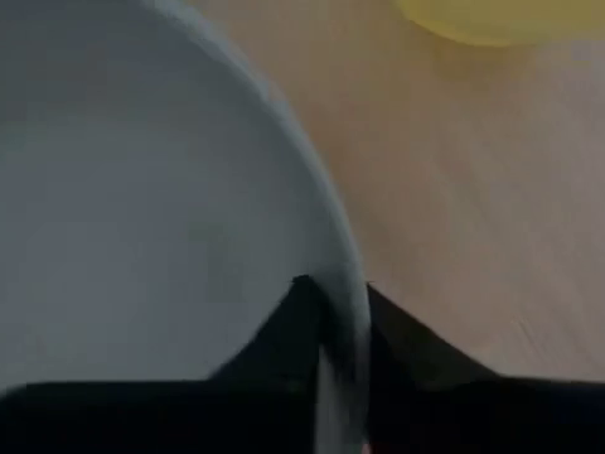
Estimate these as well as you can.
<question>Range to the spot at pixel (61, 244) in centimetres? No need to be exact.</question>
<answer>14 centimetres</answer>
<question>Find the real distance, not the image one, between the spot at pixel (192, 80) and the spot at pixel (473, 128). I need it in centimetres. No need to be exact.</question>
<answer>9 centimetres</answer>
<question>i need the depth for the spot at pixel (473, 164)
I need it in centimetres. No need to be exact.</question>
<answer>14 centimetres</answer>
